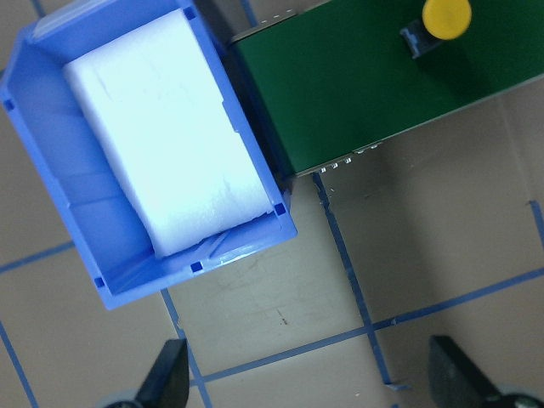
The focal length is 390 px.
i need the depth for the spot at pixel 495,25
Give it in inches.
15.3 inches
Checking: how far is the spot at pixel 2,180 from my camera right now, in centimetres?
51.5 centimetres
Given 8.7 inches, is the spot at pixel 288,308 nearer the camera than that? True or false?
false
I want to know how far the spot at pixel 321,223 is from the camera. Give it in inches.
19.6 inches
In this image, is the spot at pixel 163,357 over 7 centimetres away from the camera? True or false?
true
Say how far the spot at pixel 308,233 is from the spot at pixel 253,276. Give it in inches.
3.6 inches
